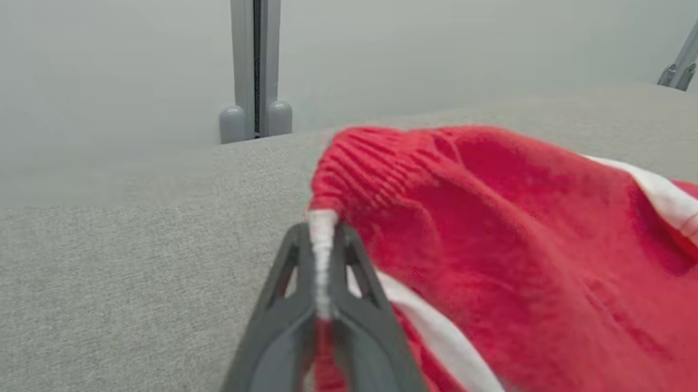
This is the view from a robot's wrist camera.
**How far off is the spot at <295, 82> from whoever took this picture?**
It's roughly 27.4 inches from the lens.

**What distance is the spot at <236, 40> from the camera at?**
I'd say 24.4 inches.

**What's the z-distance of the spot at <22, 235> from the camera?**
It's about 10.1 inches away.

**Compare the depth of the spot at <27, 264> and the spot at <452, 40>. Which is farther?**
The spot at <452, 40> is the farther one.

**What is the distance between the camera and the spot at <50, 9>?**
Looks like 19.6 inches.

**What's the depth of the spot at <512, 154> in this frame?**
Around 8.6 inches.

